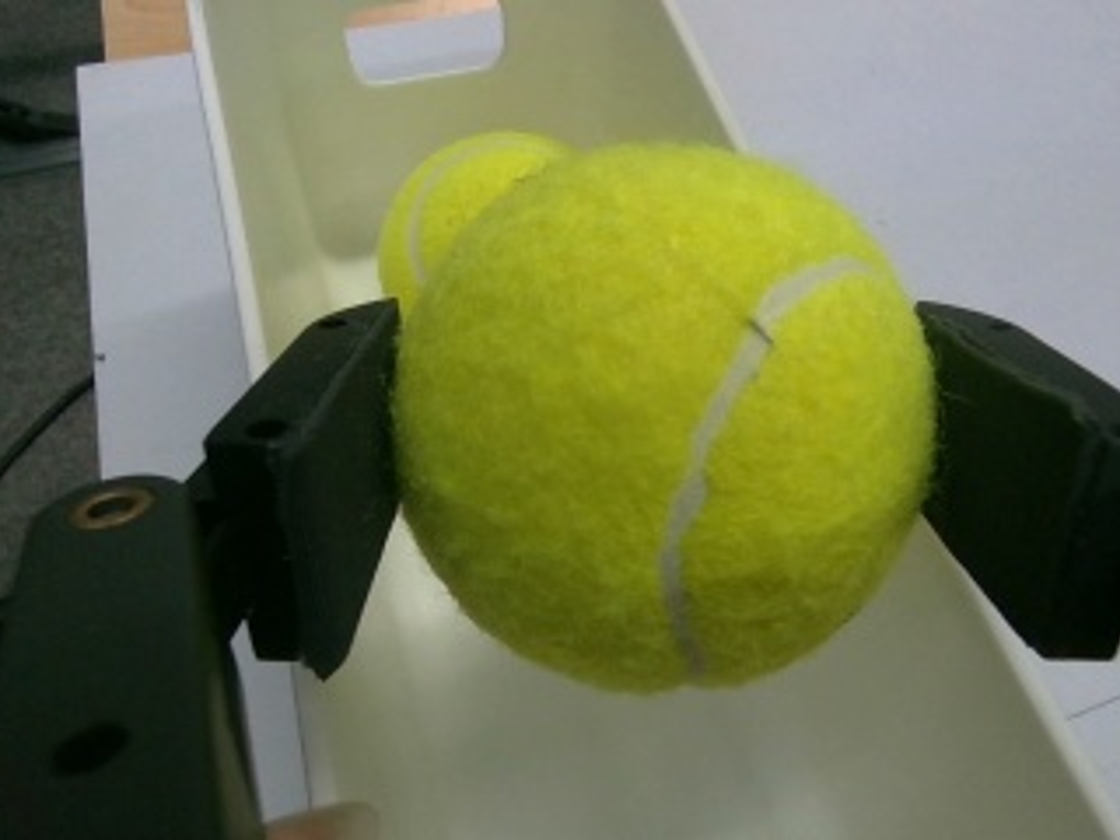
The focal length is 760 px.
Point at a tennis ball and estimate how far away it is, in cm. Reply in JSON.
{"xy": [666, 414], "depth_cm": 6.3}
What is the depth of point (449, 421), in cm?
7.1
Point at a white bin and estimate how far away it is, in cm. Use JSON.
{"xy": [841, 736], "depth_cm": 15.9}
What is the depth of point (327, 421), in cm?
7.5
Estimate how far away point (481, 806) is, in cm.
17.6
